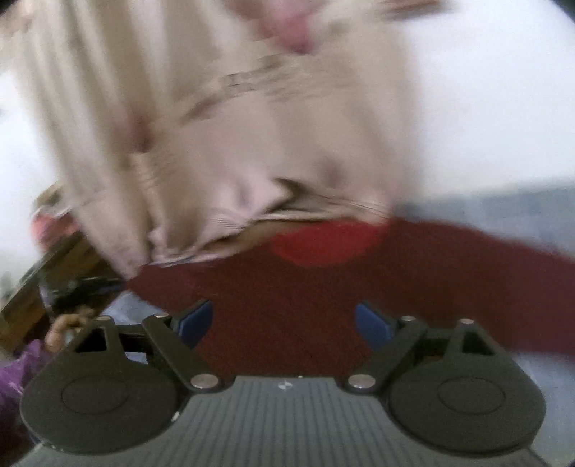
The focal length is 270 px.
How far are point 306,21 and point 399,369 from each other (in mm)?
464

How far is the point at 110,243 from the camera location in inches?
41.78

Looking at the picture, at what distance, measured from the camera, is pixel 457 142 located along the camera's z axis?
0.357 m

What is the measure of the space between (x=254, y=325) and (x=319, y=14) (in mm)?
464

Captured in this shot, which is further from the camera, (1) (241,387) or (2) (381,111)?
(2) (381,111)

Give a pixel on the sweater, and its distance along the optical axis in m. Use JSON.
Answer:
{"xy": [239, 143], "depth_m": 0.540}

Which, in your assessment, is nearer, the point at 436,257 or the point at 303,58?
the point at 436,257

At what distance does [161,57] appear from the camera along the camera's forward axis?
0.445 meters

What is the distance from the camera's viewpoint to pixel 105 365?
0.053m

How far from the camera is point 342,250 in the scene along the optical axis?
375 millimetres

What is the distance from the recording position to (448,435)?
35 mm

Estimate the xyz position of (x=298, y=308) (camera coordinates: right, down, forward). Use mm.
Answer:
(10, 78, 312)

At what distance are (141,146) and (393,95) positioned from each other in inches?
19.76

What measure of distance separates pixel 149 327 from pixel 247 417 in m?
0.053

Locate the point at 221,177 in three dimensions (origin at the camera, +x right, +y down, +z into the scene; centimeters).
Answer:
(-16.6, -15.8, 62.5)

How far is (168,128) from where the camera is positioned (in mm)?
535

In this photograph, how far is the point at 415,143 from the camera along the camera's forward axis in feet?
1.298

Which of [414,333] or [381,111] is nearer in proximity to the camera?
[414,333]
